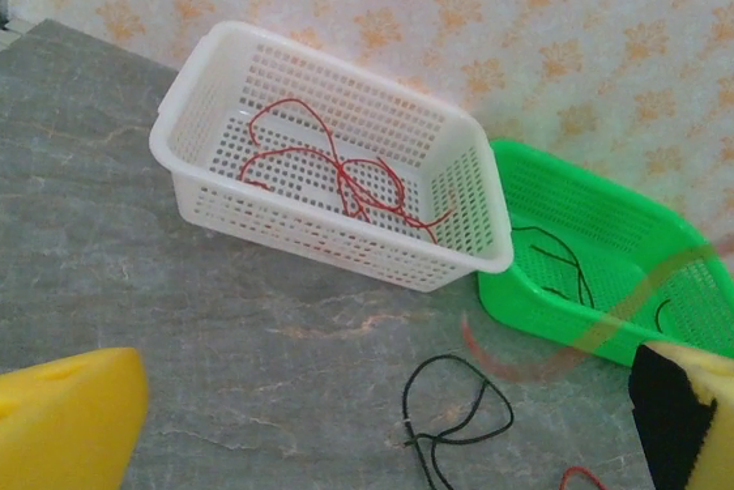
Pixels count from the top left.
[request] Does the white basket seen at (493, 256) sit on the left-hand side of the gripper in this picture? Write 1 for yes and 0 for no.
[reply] 0
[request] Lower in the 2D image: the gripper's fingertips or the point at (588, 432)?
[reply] the point at (588, 432)
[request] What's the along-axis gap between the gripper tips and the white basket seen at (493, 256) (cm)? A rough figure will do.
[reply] 34
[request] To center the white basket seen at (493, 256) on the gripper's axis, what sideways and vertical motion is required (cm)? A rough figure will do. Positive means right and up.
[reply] [10, -21]
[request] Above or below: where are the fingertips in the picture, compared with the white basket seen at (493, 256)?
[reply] below
